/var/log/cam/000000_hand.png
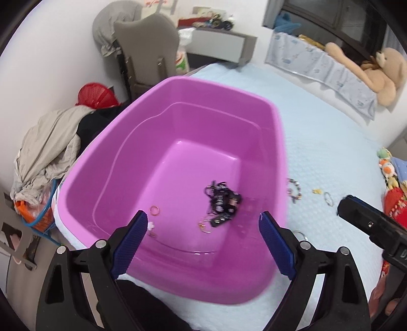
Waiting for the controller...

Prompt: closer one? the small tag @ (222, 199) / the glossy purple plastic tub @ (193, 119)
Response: The small tag, I think.

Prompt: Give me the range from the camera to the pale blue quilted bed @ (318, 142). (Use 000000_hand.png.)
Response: The pale blue quilted bed @ (318, 142) sits about 546 mm away.

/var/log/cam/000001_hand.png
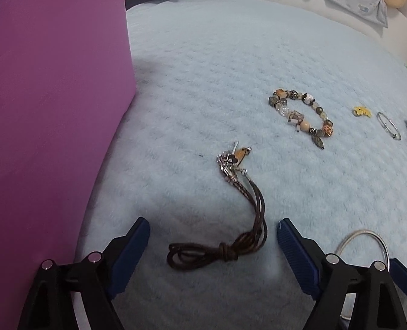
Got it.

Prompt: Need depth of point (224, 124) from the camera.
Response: Close to 152 mm.

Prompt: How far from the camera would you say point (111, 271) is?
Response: Its depth is about 61 mm.

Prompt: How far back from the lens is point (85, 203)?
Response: Approximately 104 mm.

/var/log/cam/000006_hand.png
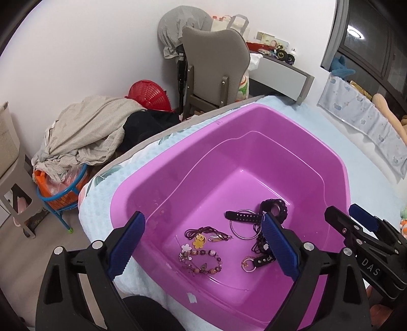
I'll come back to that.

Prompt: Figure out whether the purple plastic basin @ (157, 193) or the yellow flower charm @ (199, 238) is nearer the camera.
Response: The purple plastic basin is closer.

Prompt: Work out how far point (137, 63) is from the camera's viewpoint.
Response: Looks like 869 mm.

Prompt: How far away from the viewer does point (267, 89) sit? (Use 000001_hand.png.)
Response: I'd say 180 mm.

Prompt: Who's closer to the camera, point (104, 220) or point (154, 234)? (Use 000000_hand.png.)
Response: Pretty sure it's point (104, 220).

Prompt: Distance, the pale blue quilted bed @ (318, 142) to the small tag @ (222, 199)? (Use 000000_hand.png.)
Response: Approximately 549 mm.

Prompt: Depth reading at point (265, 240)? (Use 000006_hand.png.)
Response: Roughly 282 mm.

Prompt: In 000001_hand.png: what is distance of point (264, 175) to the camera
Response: Estimated at 125 mm.

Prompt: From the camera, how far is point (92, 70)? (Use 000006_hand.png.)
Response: The camera is 654 mm from point (92, 70).

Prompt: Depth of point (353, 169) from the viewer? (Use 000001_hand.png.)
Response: 125 mm or so.

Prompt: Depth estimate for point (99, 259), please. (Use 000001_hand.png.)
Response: The camera is 65 mm from point (99, 259).

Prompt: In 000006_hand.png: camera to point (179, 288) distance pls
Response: Looks like 85 mm.

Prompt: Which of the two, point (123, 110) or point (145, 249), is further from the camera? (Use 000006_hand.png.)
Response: Point (123, 110) is the more distant one.

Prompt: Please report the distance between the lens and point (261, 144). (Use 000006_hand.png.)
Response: Depth: 358 mm.

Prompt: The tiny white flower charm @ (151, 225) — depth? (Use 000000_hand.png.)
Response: It's 298 mm away.

